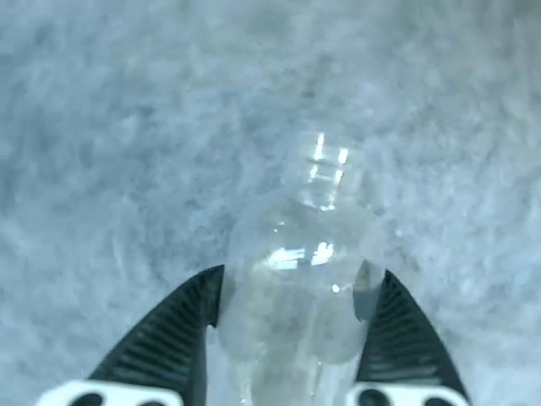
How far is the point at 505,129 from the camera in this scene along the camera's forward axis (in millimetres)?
107

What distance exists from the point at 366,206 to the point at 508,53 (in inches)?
2.14

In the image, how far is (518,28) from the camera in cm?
9.7

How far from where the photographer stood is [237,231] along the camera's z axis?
121mm

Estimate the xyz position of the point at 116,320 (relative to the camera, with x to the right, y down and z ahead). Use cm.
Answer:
(-6.0, 4.2, 13.9)

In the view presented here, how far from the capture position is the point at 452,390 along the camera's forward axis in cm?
7.7

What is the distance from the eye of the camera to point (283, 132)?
0.11m

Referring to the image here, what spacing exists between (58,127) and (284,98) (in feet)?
0.22

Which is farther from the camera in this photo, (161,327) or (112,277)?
(112,277)

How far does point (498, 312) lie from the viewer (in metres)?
0.13

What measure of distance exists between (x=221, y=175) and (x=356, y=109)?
4.4cm

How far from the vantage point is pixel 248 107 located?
109 mm

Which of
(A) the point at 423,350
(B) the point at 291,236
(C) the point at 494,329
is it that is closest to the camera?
(A) the point at 423,350

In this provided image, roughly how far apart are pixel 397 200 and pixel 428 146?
0.02 m

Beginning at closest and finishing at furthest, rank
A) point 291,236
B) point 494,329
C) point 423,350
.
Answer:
point 423,350, point 291,236, point 494,329

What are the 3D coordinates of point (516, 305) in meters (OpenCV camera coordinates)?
(0.079, 0.034, 0.127)

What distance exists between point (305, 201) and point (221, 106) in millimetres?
37

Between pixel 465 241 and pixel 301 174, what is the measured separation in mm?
56

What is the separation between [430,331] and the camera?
93mm

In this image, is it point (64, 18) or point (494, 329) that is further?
point (494, 329)

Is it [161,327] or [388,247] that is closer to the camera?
[161,327]

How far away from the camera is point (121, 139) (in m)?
0.12

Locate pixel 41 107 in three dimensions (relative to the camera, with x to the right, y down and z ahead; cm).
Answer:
(-7.0, -2.8, 11.2)
